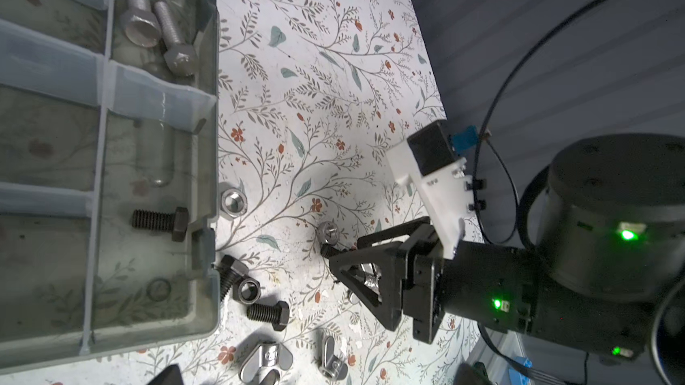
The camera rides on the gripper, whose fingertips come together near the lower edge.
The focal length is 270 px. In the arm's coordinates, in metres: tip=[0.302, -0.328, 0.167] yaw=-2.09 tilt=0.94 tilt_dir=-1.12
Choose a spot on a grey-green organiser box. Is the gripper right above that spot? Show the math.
Grey-green organiser box: at (70, 133)
Where the gripper would land: (193, 340)
Gap right in the picture ≈ -0.094 m
Gap up in the picture ≈ 0.128 m
Picture right, in the arm's axes = (cos(yaw), sin(yaw)) = (cos(-2.09), sin(-2.09)) = (-0.496, -0.868)
Picture up, in the arm's axes = (-sin(yaw), cos(yaw)) = (0.868, -0.496)
Move = gap right × picture right + gap up × picture up = -0.094 × (-0.496, -0.868) + 0.128 × (0.868, -0.496) = (0.158, 0.018) m
New position = tip + move = (0.302, -0.328) + (0.158, 0.018) = (0.460, -0.310) m
Length of the move = √(0.158² + 0.018²) = 0.159 m
Lined up (within 0.02 m)? 0.159 ≥ 0.02, so no
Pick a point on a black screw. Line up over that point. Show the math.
Black screw: at (145, 219)
Where the gripper would land: (193, 340)
Gap right in the picture ≈ -0.045 m
Gap up in the picture ≈ 0.079 m
Picture right, in the arm's axes = (cos(yaw), sin(yaw)) = (cos(-2.09), sin(-2.09)) = (-0.496, -0.868)
Picture up, in the arm's axes = (-sin(yaw), cos(yaw)) = (0.868, -0.496)
Move = gap right × picture right + gap up × picture up = -0.045 × (-0.496, -0.868) + 0.079 × (0.868, -0.496) = (0.091, 0.000) m
New position = tip + move = (0.302, -0.328) + (0.091, 0.000) = (0.393, -0.328) m
Length of the move = √(0.091² + 0.000²) = 0.091 m
Lined up to begin with (within 0.02 m)? 0.091 ≥ 0.02, so no
